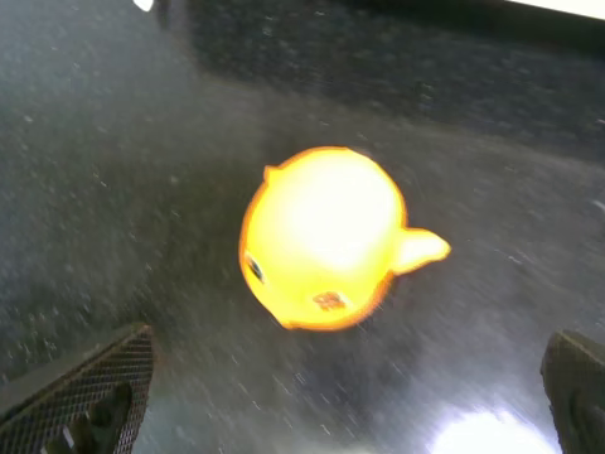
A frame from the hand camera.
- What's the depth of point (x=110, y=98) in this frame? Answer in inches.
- ~13.0in
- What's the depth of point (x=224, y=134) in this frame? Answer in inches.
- ~12.2in
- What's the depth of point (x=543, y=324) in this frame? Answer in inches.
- ~9.6in
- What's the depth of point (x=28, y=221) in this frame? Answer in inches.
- ~12.1in
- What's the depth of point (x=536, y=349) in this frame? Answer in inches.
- ~9.5in
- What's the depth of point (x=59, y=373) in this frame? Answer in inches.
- ~3.1in
